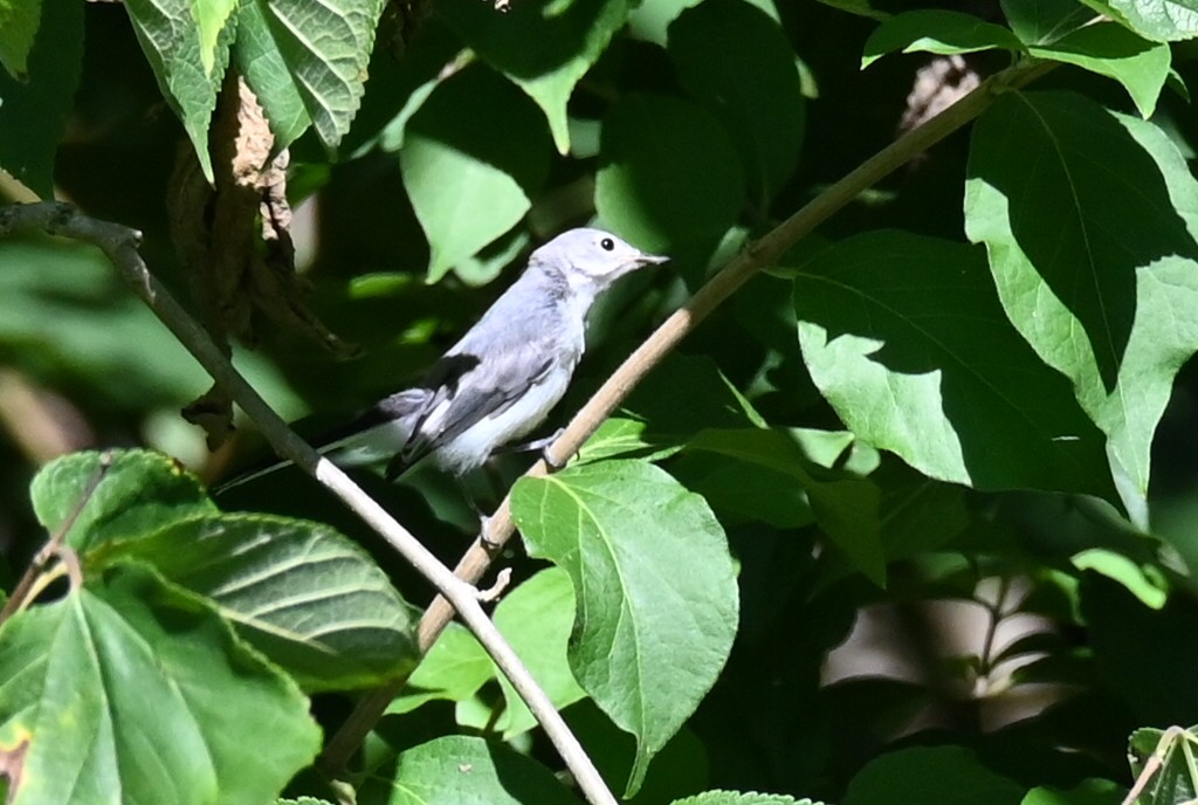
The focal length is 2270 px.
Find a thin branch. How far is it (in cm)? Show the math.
Pixel: (663, 348)
Endpoints: (322, 755), (1030, 60)
Size in pixels = √((1030 - 322)² + (755 - 60)²) = 992 px
Real size ≈ 21.8 cm
Depth = focal length × real size / size in pixels = 2270 × 21.8 / 992 = 49.9 cm
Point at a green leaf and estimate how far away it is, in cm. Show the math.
Pixel: (637, 591)
Endpoints: (593, 463), (677, 730)
Size in pixels = √((677 - 593)² + (730 - 463)²) = 280 px
Real size ≈ 5.9 cm
Depth = focal length × real size / size in pixels = 2270 × 5.9 / 280 = 47.8 cm
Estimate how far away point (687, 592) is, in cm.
48.0
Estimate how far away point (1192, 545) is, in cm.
60.9
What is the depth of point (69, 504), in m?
0.423
